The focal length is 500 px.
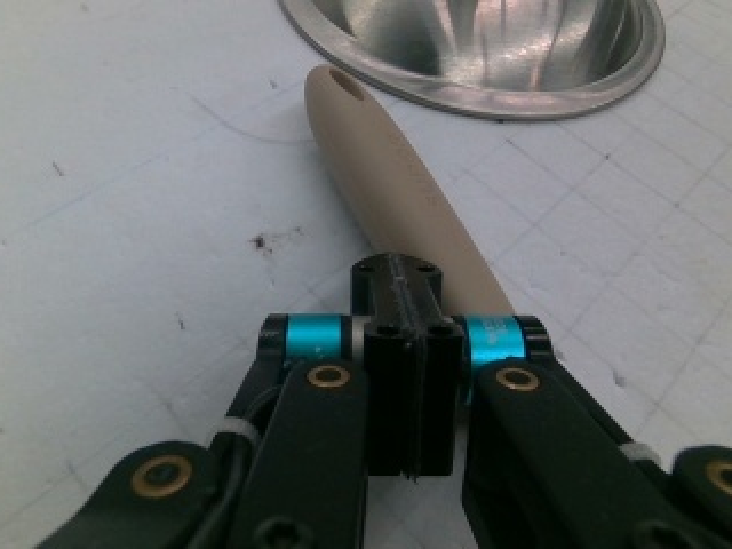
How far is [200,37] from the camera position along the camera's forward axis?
6.23 inches

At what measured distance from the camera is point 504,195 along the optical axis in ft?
0.456

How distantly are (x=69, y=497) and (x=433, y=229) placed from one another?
0.276 ft

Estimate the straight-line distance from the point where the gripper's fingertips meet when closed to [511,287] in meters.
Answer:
0.033

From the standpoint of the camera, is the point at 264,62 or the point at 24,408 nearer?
the point at 24,408

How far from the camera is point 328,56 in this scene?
0.521 ft

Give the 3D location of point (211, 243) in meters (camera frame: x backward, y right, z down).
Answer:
(-0.118, -0.037, -0.007)

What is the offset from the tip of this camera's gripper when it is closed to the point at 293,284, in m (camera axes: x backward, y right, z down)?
(-0.002, -0.021, -0.005)

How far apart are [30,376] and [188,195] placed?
0.054 meters

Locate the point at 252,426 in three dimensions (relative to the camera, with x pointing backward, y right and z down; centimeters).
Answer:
(-6.6, -1.5, 2.0)

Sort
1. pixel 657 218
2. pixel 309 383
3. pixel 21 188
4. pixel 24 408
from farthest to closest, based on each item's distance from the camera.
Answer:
1. pixel 657 218
2. pixel 21 188
3. pixel 24 408
4. pixel 309 383

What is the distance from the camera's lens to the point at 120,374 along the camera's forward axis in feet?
0.326

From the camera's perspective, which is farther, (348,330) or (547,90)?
(547,90)

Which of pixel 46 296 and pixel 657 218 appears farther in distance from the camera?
pixel 657 218

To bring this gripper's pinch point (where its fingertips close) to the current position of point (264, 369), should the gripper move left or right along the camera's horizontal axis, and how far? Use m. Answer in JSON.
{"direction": "left", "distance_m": 0.020}

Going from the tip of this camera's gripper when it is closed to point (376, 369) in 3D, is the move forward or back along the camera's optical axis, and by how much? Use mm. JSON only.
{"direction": "back", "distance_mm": 42}

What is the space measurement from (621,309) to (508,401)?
0.249ft

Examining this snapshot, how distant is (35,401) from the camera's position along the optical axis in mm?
94

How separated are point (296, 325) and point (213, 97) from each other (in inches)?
3.72

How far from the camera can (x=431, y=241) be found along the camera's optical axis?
0.099 metres

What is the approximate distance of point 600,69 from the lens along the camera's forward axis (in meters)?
0.170

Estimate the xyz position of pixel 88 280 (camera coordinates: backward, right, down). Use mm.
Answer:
(-109, -63, 1)

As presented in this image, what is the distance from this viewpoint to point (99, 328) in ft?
0.340

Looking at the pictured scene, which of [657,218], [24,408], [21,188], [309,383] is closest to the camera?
[309,383]

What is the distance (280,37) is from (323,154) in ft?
0.200

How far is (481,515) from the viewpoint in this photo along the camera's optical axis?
0.072 m

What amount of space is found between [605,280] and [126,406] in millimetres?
115
